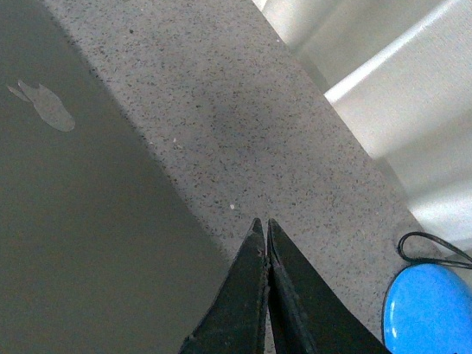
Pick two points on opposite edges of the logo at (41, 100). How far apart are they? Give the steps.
True size ≈ 5.2 cm
Edge pixels: (19, 80), (72, 128)
Size in the image = sqrt((72 - 19)^2 + (128 - 80)^2) = 72 px
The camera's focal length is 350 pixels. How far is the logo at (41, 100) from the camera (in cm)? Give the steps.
Depth = focal length * true size / size in the image = 350 * 5.2 / 72 = 25.3 cm
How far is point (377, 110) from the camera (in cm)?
34.7
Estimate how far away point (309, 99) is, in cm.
37.7
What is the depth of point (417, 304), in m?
0.303
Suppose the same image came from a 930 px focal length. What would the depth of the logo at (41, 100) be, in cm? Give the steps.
Depth = focal length * true size / size in the image = 930 * 5.2 / 72 = 67.2 cm
